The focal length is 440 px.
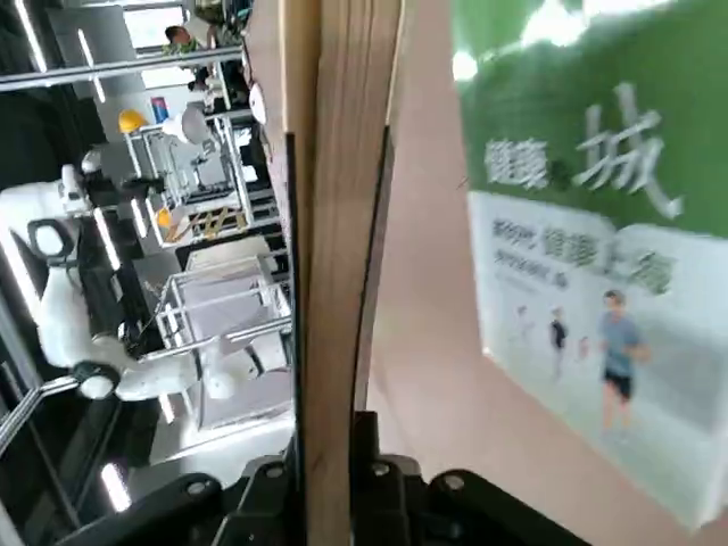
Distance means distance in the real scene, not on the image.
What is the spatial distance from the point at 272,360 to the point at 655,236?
4.211 ft

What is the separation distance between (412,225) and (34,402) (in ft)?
6.395

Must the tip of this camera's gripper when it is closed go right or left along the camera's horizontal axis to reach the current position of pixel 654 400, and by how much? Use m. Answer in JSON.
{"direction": "right", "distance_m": 0.136}

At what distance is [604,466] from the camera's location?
0.966 ft

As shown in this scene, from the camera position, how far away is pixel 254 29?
1.317 metres

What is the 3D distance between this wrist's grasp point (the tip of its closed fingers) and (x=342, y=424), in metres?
0.052

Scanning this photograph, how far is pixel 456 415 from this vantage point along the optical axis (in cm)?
53.2

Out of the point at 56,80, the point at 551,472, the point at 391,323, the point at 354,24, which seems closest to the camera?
the point at 354,24

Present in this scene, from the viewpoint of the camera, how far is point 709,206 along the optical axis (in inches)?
5.90

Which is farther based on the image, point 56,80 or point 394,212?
point 56,80

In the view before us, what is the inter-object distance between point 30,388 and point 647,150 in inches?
89.29

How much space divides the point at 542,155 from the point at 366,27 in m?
0.170

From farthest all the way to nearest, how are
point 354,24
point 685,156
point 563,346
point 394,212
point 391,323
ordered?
point 391,323 > point 394,212 > point 563,346 > point 685,156 > point 354,24

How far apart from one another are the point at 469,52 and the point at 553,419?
0.883 ft

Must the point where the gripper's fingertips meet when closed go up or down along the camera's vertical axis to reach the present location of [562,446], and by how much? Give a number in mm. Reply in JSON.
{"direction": "down", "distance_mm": 77}

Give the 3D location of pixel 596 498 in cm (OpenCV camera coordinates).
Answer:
(16.5, 16.0, 31.1)

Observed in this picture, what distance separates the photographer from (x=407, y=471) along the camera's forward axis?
11.3 cm

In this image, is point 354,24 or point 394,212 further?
point 394,212

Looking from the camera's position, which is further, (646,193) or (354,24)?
(646,193)

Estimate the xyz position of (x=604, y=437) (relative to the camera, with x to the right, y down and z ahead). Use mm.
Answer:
(125, 85, 228)

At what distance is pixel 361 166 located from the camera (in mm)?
88

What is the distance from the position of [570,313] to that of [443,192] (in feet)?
0.717

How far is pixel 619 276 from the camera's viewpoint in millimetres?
195

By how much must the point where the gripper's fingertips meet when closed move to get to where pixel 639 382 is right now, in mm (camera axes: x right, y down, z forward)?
(133, -6, 42)

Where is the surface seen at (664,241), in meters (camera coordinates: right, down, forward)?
(0.116, -0.013, 0.169)

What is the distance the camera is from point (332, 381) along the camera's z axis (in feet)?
0.334

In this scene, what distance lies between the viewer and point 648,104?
16.1 cm
